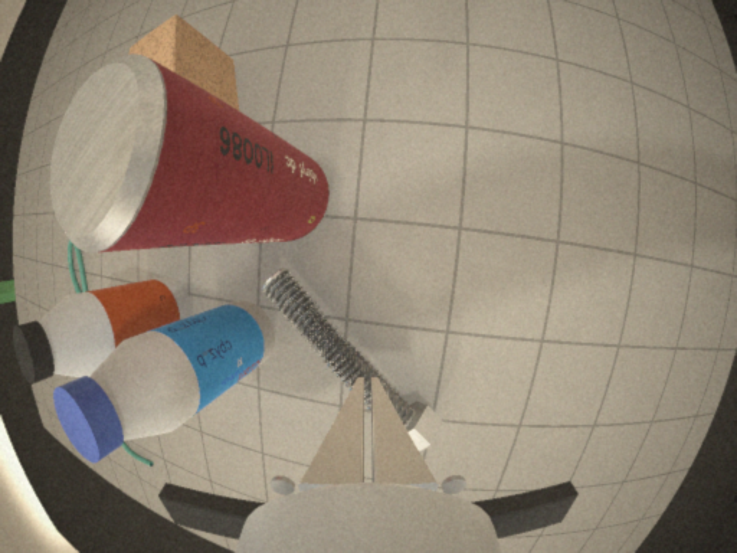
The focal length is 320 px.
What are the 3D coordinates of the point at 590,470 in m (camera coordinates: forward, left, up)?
(0.171, -0.165, -0.144)

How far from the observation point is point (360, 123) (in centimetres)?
17.3

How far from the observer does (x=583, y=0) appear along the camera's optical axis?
5.24 inches

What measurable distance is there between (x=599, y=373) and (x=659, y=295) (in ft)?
0.22

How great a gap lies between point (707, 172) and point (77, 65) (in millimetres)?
621

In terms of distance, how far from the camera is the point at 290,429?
0.20 m

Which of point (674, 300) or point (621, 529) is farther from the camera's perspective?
point (621, 529)

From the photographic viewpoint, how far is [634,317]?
0.16 metres

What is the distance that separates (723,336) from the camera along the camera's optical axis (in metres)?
0.14

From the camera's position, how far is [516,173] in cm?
16.1

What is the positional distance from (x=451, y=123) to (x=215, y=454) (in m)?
0.30

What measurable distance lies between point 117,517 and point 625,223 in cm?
288.0

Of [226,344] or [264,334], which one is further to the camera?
[264,334]

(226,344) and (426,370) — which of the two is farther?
(426,370)

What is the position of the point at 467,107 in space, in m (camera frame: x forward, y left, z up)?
(0.161, -0.056, 0.096)

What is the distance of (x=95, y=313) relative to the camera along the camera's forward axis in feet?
0.42

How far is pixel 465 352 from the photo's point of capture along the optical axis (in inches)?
7.00
